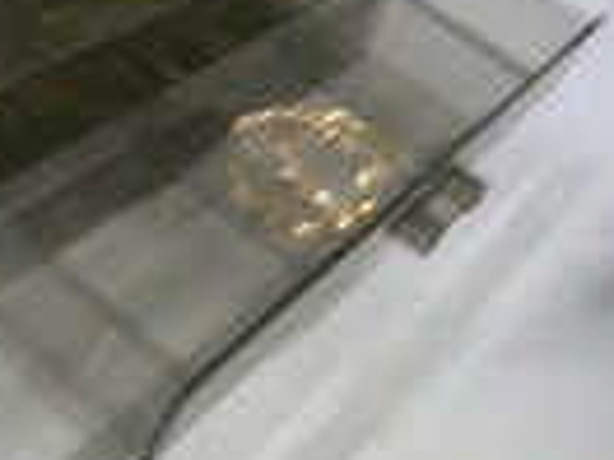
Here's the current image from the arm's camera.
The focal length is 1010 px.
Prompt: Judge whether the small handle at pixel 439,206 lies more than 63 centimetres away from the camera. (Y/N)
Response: N

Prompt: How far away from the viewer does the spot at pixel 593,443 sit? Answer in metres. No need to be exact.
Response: 0.30 metres

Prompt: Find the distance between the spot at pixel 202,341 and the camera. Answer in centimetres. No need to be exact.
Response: 28 centimetres

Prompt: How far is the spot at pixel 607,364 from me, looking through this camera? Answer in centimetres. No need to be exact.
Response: 33 centimetres

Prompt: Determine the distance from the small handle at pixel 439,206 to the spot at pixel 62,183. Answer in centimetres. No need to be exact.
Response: 10 centimetres

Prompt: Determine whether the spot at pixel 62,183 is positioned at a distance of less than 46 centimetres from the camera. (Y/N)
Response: Y

